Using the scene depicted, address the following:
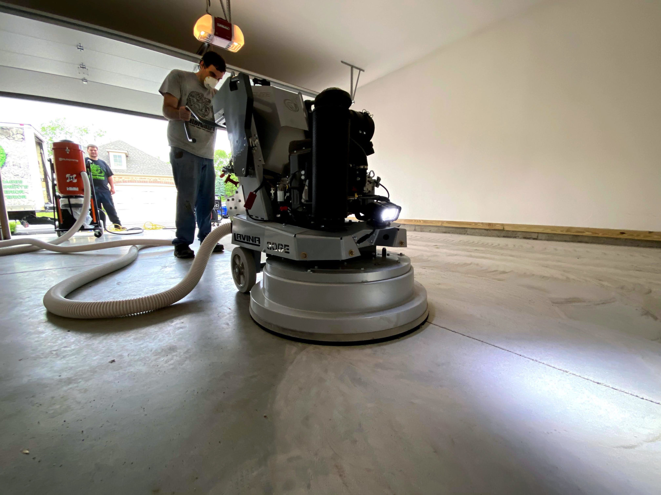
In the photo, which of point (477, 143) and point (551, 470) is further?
point (477, 143)

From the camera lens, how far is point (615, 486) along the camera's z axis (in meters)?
0.44

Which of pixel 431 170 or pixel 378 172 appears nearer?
pixel 431 170

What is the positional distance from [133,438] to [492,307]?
1.33 meters

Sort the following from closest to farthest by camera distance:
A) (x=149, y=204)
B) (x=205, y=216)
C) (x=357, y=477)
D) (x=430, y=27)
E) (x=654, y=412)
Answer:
(x=357, y=477), (x=654, y=412), (x=205, y=216), (x=430, y=27), (x=149, y=204)

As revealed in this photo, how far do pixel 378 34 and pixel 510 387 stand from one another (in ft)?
15.7

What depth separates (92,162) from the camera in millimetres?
4707

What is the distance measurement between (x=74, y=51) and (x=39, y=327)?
4.21 m

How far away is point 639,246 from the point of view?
296cm

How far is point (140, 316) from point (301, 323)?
2.46 feet

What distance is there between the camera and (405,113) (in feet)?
16.3

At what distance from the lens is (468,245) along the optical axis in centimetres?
310

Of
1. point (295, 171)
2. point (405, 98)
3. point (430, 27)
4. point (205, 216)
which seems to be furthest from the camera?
point (405, 98)

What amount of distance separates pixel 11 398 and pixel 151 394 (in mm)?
320

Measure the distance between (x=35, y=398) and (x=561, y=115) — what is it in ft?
15.7

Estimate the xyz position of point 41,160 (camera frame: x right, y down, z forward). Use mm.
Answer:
(-7120, -2144, 6781)

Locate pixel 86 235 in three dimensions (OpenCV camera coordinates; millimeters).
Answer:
(-3776, -182, 4246)

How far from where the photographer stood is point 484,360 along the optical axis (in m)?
0.82

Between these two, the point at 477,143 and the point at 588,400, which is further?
the point at 477,143

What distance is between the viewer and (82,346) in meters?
0.91

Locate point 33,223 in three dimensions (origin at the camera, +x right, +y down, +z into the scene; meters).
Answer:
(-6.90, -0.56, 6.39)

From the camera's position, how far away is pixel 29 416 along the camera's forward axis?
595mm

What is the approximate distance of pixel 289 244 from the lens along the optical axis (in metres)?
1.04
